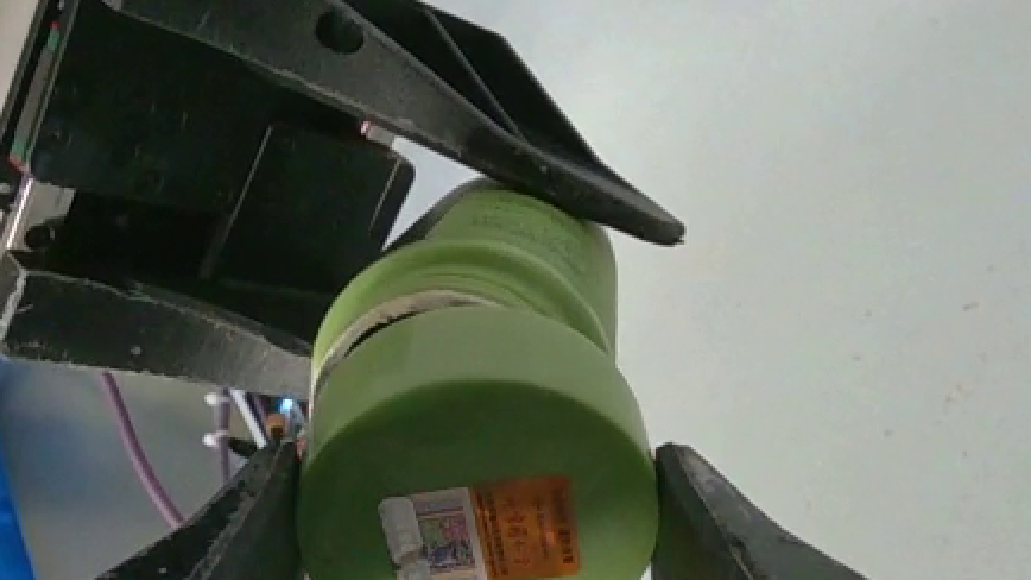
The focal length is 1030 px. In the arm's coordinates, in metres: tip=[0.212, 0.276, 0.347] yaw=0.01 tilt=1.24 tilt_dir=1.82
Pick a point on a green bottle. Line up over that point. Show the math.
Green bottle: pixel (478, 481)
Going straight down, the gripper lands at: (487, 459)
Offset right in the picture ≈ 0.011 m
Offset up in the picture ≈ -0.006 m
Picture right, in the arm's axes = (cos(yaw), sin(yaw)) = (cos(0.01), sin(0.01)) = (1.000, 0.010)
Picture up, in the arm's axes = (-sin(yaw), cos(yaw)) = (-0.010, 1.000)
Move = offset right × picture right + offset up × picture up = 0.011 × (1.000, 0.010) + (-0.006) × (-0.010, 1.000) = (0.011, -0.006) m
New position = tip + move = (0.212, 0.276) + (0.011, -0.006) = (0.223, 0.270) m
Distance to move = √(0.011² + (-0.006)²) = 0.013 m
Lined up to begin with (within 0.02 m)? 0.013 < 0.02, so yes
